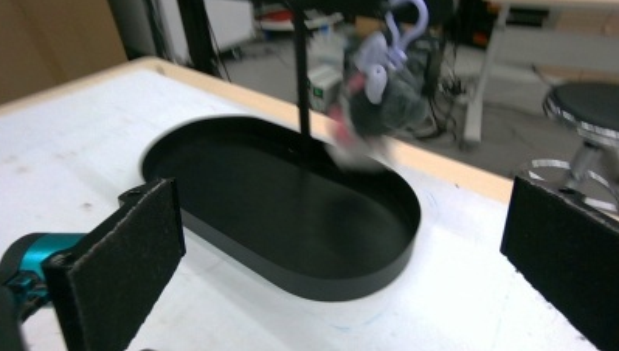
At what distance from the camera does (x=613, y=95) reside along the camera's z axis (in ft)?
3.051

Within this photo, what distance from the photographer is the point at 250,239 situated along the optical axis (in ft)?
0.986

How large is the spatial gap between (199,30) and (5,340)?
4.810ft

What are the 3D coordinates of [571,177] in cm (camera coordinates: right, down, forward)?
(81.8, 0.7, 105.4)

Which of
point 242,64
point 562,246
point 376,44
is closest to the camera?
point 562,246

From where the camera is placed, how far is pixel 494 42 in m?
1.499

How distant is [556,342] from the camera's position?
0.230 m

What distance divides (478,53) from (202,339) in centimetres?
283.4

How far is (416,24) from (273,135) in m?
0.224

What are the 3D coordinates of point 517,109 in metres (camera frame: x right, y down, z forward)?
(1.137, -0.361, 1.849)

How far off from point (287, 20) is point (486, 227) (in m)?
2.747

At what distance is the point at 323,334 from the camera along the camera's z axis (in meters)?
0.235

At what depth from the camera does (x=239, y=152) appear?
403 millimetres

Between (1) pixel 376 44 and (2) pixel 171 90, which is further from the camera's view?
(2) pixel 171 90

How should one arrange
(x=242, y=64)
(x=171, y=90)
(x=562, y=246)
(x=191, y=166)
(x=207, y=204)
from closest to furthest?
(x=562, y=246) < (x=207, y=204) < (x=191, y=166) < (x=171, y=90) < (x=242, y=64)

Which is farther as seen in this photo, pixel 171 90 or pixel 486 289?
pixel 171 90

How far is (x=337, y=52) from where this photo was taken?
8.222 feet

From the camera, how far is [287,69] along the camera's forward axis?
2332mm

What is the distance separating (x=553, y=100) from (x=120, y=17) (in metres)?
2.226

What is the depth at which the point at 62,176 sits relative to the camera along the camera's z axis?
0.378 metres

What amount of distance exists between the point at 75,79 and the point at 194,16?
0.840 m

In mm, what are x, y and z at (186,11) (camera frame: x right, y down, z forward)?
(-474, -633, 1292)

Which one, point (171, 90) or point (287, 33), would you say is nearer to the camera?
point (171, 90)
